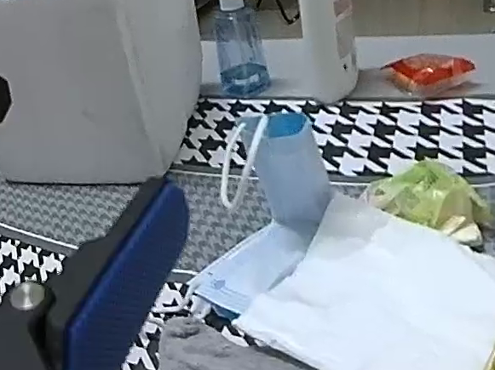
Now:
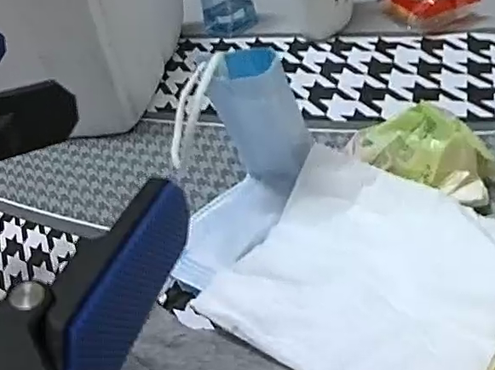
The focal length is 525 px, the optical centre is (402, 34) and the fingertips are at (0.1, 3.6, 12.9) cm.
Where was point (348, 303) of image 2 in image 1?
[368, 319]
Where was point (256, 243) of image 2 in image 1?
[285, 275]
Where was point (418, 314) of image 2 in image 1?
[427, 328]
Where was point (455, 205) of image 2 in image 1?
[454, 244]
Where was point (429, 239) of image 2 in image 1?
[433, 270]
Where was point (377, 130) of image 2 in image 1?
[387, 182]
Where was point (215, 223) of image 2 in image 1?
[246, 258]
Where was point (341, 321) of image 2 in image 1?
[362, 334]
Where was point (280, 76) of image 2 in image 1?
[310, 136]
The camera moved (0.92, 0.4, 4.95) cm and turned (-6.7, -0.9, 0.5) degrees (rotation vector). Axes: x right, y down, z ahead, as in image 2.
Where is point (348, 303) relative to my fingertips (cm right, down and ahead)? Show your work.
Same point in image 1: (368, 319)
Lens distortion: too large to triangulate
Depth ≈ 17.7 cm
Right of the camera ≈ -2.0 cm
Down from the camera ≈ 10.1 cm
From the fingertips = (right, down, depth) - fingertips = (-2.0, 10.1, 17.7) - (0.1, 3.6, 12.9) = (-2.1, 6.5, 4.8) cm
Between the fingers? no
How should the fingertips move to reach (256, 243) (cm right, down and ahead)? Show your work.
Same point in image 1: (285, 275)
Lens distortion: large, but it mostly cancels out here
Without the rotation = (285, 275) rotated by (6.7, 0.9, -0.5) degrees = (300, 204)
Disparity in x = 300 - 256 = 44 px
Pixels from centre = 300 - 402 = -102 px
Depth = (focal length * move right - pixels from centre * move ahead) / disparity = (525 * 0.92 - (-102) * 4.95) / 44 = (483 - (-504.9)) / 44 = 987.9 / 44 = 22.5 cm
Right of the camera ≈ -6.9 cm
Down from the camera ≈ 9.8 cm
From the fingertips = (right, down, depth) - fingertips = (-6.9, 9.8, 22.5) - (0.1, 3.6, 12.9) = (-7.0, 6.2, 9.6) cm
Between the fingers? no
